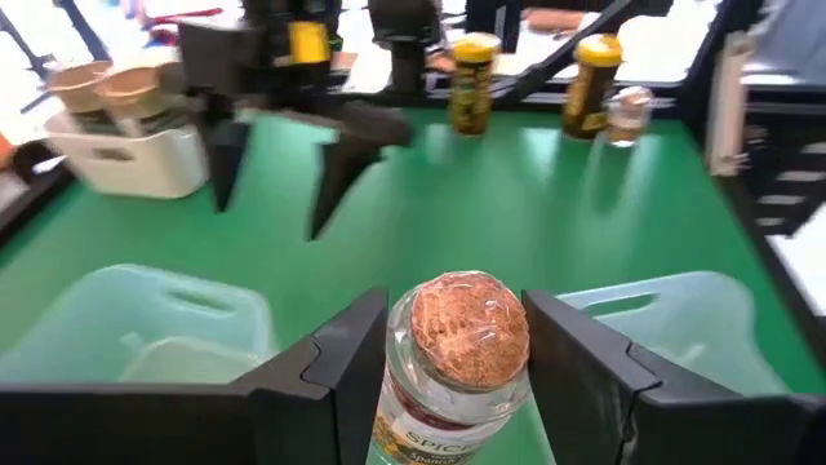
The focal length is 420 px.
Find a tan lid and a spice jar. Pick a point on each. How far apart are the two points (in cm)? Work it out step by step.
Tan lid: pixel (70, 83), depth ≈ 39.6 cm
Spice jar: pixel (598, 53), depth ≈ 43.2 cm
Offset in the image plane ≈ 52.2 cm
Depth offset = 43.2 − 39.6 = 3.6 cm
Total distance = √(offset in the image plane² + depth offset²) = √(52.2² + 3.6²) = 52.3 cm
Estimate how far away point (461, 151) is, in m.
0.495
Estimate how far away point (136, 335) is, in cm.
31.7
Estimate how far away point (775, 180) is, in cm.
54.4
